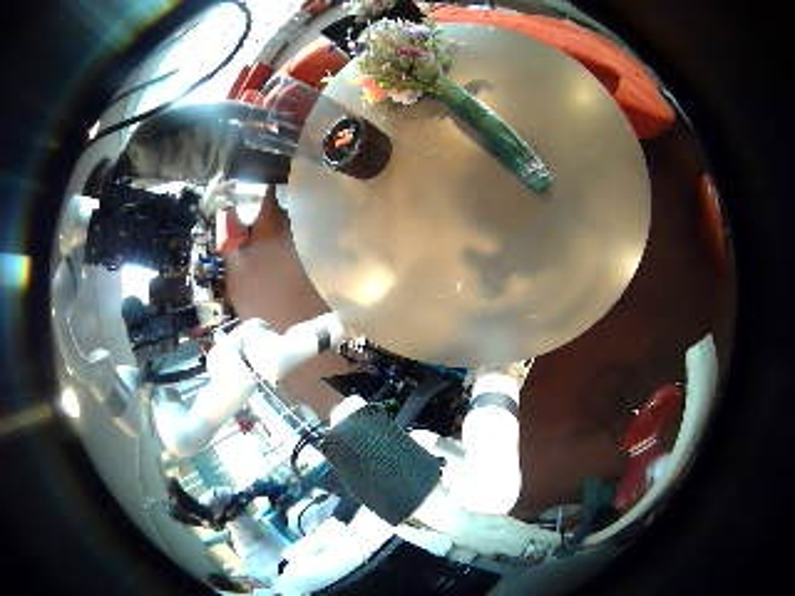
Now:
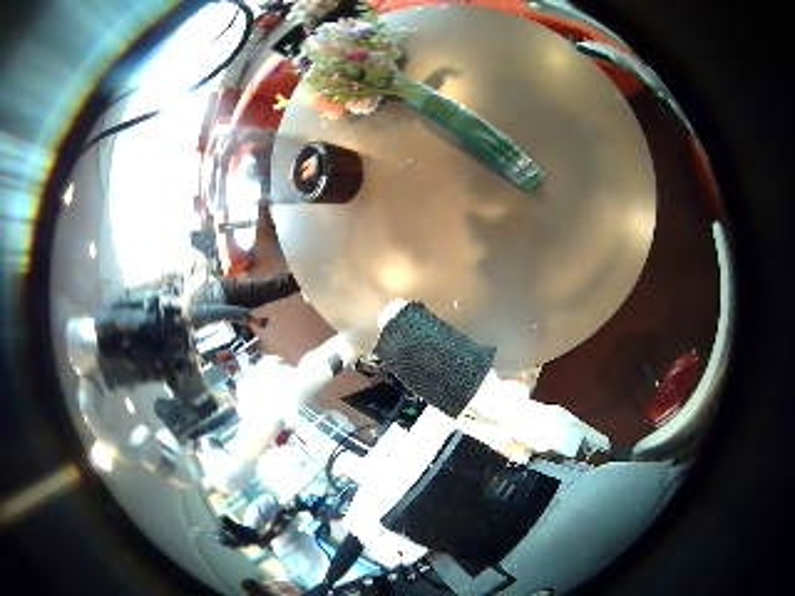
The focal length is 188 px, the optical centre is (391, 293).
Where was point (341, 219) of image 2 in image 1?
[360, 194]
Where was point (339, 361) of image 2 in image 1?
[327, 337]
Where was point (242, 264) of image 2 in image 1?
[238, 240]
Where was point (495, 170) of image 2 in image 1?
[509, 168]
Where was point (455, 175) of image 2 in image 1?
[473, 170]
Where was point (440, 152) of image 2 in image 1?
[463, 149]
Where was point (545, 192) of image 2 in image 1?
[550, 195]
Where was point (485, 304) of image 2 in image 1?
[484, 290]
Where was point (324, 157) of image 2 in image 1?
[359, 131]
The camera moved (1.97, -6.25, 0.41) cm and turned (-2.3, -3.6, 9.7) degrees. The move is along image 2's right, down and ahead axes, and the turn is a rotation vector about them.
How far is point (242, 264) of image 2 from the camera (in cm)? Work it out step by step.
Same point in image 1: (238, 240)
Lens distortion: too large to triangulate
Estimated depth: about 214.2 cm
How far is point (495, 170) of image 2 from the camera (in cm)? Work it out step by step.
Same point in image 1: (509, 168)
Lens distortion: too large to triangulate
Estimated depth: about 21.1 cm
